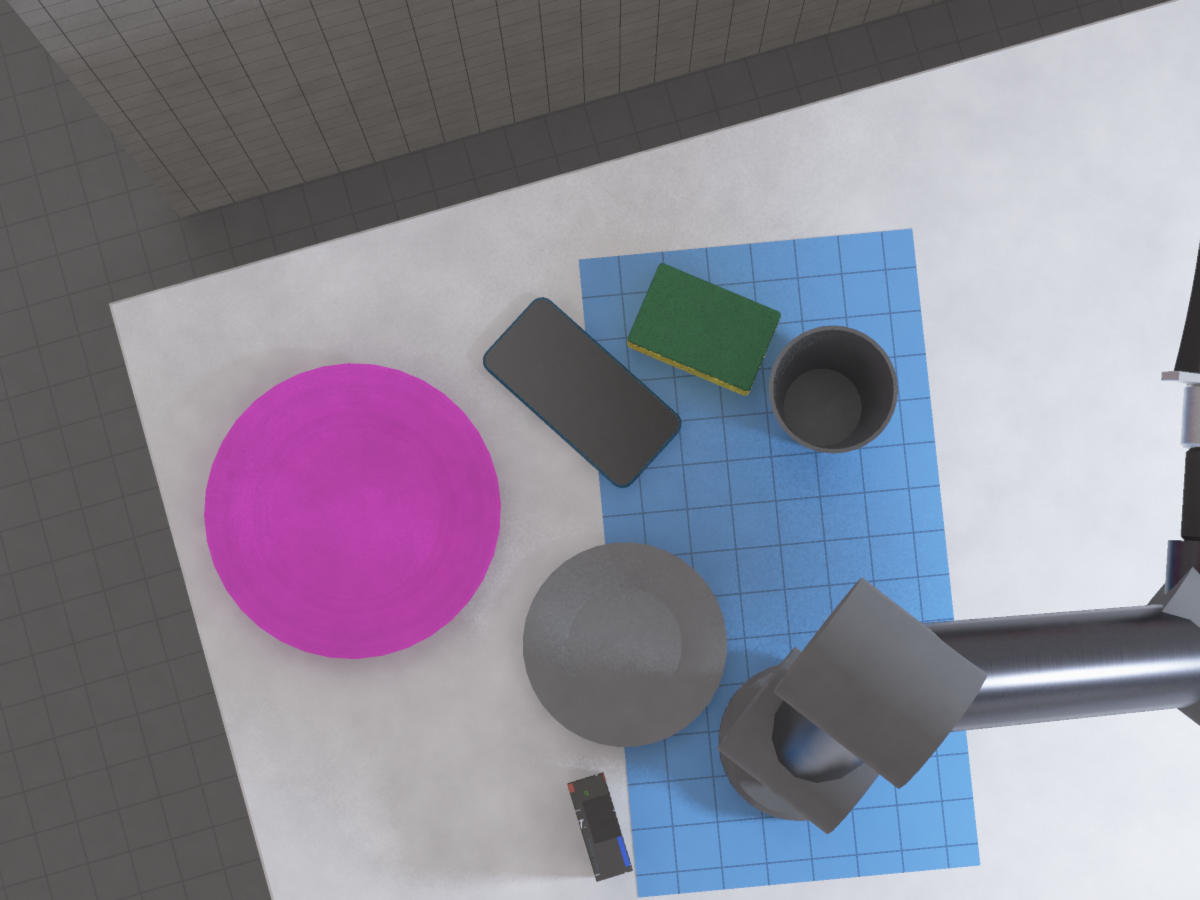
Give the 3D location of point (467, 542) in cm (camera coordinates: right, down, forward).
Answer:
(-9.7, 6.8, 203.4)

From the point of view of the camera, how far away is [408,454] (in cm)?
205.2

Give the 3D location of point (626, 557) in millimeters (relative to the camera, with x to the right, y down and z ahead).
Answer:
(19, 79, 2034)

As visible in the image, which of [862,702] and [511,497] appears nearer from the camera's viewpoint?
[862,702]

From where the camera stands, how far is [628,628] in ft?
6.683

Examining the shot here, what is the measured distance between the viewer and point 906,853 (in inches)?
79.62

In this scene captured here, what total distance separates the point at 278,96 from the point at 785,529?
2.494 feet

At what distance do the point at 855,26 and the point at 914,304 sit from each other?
916 millimetres

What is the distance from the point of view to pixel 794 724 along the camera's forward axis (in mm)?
1761

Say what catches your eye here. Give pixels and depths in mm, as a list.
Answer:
- cup (833, 389): 2056 mm
- box (600, 826): 1945 mm

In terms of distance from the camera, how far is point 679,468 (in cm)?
205.4

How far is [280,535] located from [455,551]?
130 mm

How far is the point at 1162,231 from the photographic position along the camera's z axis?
81.58 inches

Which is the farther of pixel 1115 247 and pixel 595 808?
pixel 1115 247

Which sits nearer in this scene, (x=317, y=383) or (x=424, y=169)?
(x=317, y=383)

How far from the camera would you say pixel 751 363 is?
202.8cm

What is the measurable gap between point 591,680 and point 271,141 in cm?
87.1

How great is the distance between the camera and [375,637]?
202.3 cm
